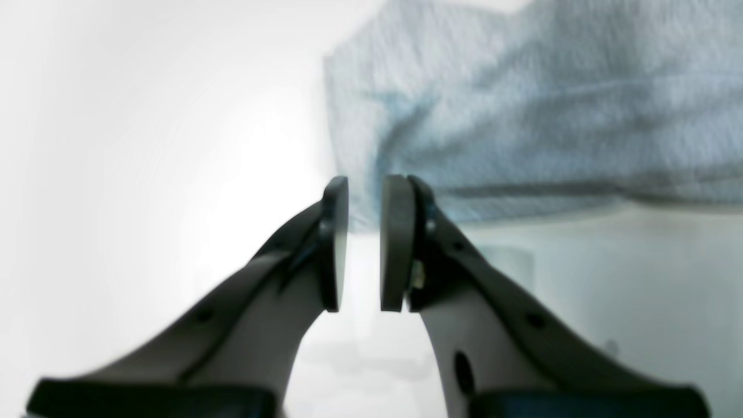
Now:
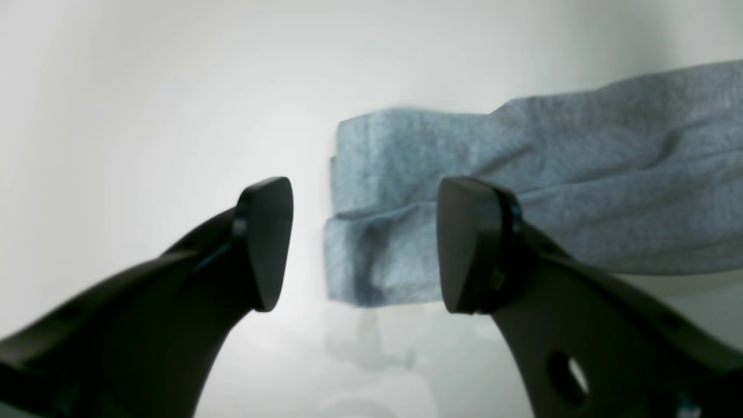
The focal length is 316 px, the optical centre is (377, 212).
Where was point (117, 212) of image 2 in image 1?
[72, 242]
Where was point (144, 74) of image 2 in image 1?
[97, 80]
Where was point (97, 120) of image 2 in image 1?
[44, 136]
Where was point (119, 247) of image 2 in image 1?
[76, 282]
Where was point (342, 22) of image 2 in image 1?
[325, 15]
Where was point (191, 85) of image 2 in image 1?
[152, 92]
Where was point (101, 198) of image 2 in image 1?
[52, 226]
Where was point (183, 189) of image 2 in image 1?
[148, 213]
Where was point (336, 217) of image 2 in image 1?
moved
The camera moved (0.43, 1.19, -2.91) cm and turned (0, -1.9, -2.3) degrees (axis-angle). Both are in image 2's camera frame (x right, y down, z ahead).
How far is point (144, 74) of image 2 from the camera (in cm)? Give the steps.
In image 1: (97, 80)
Lens distortion: small
Corrected for the turn = (97, 80) rotated by (0, 1.9, 2.3) degrees = (120, 73)
Parallax in x = 120 − 144 = -24 px
Pixels from centre = 120 − 377 = -257 px
Depth = (focal length × move right − pixels from centre × move ahead) ÷ parallax = (316 × 0.43 − (-257) × (-2.91)) ÷ (-24) = (135.88 − 747.87) ÷ (-24) = -611.99 ÷ (-24) = 25.5 cm
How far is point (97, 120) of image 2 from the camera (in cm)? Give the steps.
In image 1: (44, 136)
Lens distortion: too large to triangulate
Depth by eye ≈ 24.8 cm
